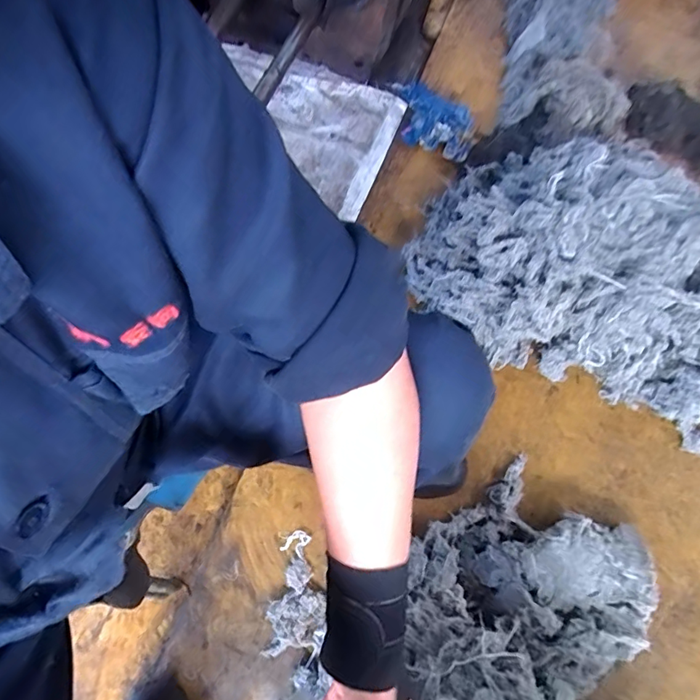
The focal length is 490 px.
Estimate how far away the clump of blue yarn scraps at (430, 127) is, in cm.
103.9
